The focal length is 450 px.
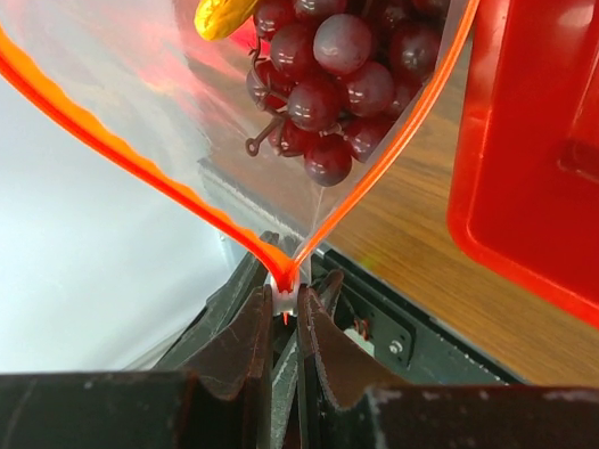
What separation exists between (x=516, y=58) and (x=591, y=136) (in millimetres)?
87

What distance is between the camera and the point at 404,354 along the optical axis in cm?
46.1

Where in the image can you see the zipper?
(270, 258)

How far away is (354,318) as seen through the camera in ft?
1.634

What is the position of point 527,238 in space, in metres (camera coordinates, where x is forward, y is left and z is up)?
(0.213, -0.108, -0.007)

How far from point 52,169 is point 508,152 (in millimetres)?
498

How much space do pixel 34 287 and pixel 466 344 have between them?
0.520 metres

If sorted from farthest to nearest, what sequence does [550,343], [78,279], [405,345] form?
1. [78,279]
2. [405,345]
3. [550,343]

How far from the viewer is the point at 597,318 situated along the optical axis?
186mm

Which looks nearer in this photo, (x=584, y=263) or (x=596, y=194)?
(x=584, y=263)

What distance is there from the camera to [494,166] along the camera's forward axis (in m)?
0.200

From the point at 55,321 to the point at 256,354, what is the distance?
631mm

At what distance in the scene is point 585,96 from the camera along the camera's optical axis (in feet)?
0.715

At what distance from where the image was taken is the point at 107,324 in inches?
26.58

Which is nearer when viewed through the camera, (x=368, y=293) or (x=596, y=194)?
(x=596, y=194)

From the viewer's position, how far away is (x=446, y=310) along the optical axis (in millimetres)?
390

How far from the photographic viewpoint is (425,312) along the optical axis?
42.1cm

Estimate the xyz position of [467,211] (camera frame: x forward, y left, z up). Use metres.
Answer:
(0.211, -0.079, 0.006)
